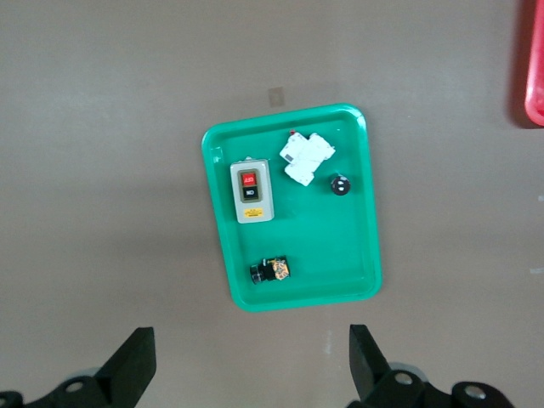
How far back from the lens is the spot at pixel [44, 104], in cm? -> Somewhere near 56.3 centimeters.
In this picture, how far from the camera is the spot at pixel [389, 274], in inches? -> 22.9 inches or so.
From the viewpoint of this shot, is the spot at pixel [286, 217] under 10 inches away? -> no
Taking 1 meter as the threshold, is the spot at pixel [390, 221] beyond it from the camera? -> no
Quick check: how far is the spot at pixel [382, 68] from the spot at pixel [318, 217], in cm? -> About 25.7 centimeters, straight-line.
